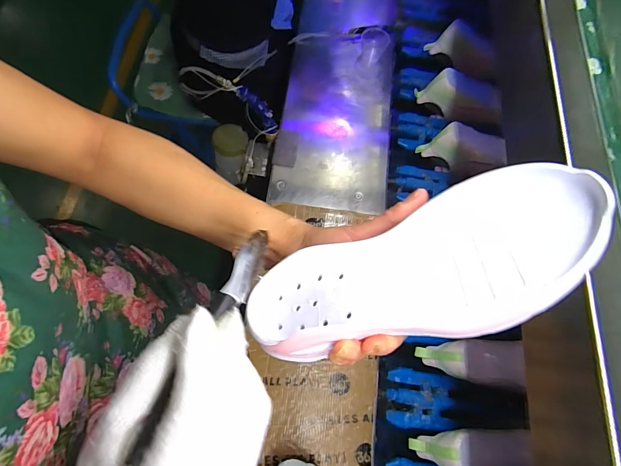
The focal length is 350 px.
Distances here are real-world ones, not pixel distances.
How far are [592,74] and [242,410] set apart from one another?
1.321ft

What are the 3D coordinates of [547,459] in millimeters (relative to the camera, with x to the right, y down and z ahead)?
(362, 347, 546)

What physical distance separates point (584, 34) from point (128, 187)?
45.6 centimetres

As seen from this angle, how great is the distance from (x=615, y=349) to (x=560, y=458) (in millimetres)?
439

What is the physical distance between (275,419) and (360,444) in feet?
0.448

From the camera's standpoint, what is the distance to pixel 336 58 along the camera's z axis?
80.6 centimetres

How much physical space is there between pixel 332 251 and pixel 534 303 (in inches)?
5.05

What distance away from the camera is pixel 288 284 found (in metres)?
0.279

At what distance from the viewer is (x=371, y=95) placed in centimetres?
78.6

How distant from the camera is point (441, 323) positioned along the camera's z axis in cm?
21.4

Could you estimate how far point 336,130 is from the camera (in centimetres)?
75.9

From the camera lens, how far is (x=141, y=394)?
0.187 meters

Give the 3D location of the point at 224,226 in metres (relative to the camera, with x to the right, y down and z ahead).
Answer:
(-0.077, -0.006, 0.313)

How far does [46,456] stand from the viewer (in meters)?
0.211

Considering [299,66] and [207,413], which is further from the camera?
[299,66]

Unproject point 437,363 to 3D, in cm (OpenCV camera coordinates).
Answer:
(21.0, 21.7, 58.7)

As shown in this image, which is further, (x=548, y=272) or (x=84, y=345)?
(x=84, y=345)

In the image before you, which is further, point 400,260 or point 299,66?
point 299,66

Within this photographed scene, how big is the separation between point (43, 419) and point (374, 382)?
47.2 cm

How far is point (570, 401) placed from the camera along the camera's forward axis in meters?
0.582

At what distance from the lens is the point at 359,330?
0.225 meters

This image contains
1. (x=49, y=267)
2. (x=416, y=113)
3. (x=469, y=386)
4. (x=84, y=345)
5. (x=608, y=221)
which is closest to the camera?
(x=608, y=221)

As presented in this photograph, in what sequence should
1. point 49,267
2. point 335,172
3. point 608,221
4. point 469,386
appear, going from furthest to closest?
point 335,172 → point 469,386 → point 49,267 → point 608,221
